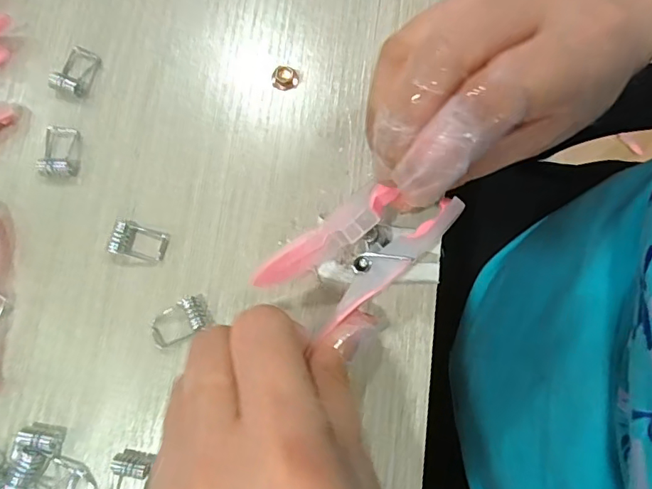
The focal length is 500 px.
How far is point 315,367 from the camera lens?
0.561 ft

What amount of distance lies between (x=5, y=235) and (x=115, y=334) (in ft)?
0.219

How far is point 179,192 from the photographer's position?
0.218 meters

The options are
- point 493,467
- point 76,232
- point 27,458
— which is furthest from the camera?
point 493,467

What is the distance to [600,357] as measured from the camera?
25.2 cm

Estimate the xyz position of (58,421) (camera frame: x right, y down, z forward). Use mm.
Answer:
(-107, 71, 200)

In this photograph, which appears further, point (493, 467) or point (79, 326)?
point (493, 467)

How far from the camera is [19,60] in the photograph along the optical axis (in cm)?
23.4

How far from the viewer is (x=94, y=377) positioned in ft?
0.671

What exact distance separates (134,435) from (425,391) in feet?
0.379

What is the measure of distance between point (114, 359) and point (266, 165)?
0.103m

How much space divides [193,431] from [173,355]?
74 mm

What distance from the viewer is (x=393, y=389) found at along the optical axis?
0.651 ft

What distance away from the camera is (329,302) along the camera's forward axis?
20.5cm

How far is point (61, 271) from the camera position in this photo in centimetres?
21.4

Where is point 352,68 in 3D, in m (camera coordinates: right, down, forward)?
(0.012, -0.079, 0.225)

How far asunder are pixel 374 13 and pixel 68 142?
15.1 cm

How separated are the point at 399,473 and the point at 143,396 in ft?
0.344

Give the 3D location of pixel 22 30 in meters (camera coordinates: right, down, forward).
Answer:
(-0.144, -0.102, 0.237)

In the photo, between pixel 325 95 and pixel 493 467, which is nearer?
pixel 325 95

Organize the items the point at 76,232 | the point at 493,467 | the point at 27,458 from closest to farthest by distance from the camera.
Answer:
the point at 27,458 < the point at 76,232 < the point at 493,467

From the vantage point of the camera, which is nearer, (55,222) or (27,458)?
(27,458)

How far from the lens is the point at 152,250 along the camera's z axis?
213 millimetres
